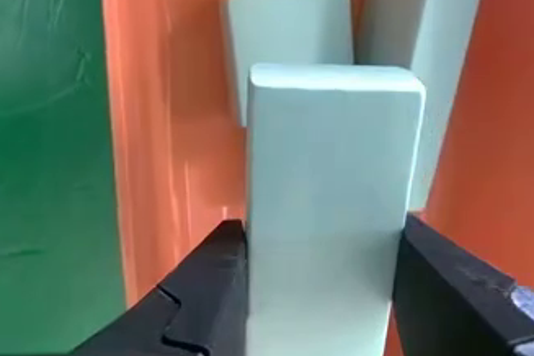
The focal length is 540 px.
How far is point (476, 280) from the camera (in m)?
0.077
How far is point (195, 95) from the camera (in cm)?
14.2
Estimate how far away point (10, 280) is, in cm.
14.6
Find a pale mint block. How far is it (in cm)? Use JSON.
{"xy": [335, 113], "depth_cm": 8.8}
